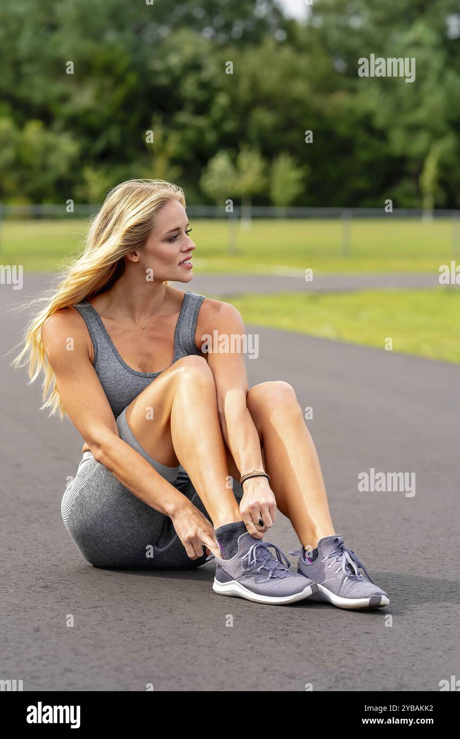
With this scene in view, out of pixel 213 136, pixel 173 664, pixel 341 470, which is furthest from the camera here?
pixel 213 136

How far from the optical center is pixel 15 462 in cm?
655

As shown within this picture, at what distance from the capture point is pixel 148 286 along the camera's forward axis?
14.2 feet

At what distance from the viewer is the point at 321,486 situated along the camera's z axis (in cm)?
393

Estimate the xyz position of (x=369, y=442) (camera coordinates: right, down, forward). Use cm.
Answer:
(96, 50, 737)

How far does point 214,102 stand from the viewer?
59031 mm

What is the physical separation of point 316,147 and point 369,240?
25.4 meters

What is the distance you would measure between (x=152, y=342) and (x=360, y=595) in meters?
1.31

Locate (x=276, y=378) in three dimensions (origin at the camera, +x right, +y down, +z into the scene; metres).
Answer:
(0.44, 0.09, 10.03)

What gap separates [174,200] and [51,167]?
5129cm

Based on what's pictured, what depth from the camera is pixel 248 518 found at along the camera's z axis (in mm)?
3744

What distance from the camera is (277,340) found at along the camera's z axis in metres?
13.2

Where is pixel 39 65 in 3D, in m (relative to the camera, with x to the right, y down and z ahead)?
(-10.52, -16.80, 59.03)

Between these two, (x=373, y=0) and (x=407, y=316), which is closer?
(x=407, y=316)

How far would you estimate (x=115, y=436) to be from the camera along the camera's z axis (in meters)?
3.96

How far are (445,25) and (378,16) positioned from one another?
4.51 metres

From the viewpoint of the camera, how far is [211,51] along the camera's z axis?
198ft

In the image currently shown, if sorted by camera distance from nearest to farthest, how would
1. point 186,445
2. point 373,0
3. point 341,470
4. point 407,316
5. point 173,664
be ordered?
point 173,664, point 186,445, point 341,470, point 407,316, point 373,0

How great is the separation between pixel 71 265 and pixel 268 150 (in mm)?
57161

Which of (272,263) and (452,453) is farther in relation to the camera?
(272,263)

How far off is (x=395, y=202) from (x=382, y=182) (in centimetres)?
148

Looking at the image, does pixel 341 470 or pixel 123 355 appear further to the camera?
pixel 341 470

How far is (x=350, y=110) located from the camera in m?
62.5
